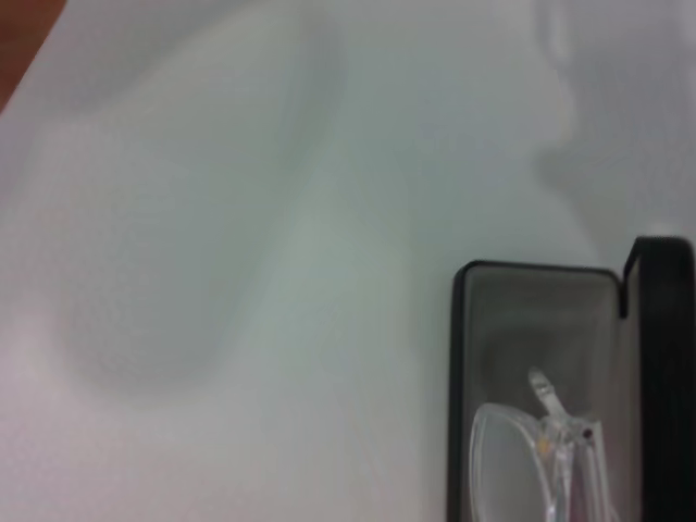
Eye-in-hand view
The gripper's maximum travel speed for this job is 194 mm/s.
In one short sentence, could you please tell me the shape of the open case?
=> The open case looks rectangular with rounded corners.
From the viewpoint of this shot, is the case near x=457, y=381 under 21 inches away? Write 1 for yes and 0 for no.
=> 1
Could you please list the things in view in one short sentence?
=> An open black case with clear-framed glasses inside sits on a pale surface, with a brown patch in the top left corner.
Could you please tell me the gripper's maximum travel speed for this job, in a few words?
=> 194 mm/s
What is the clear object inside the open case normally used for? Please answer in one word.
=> Seeing
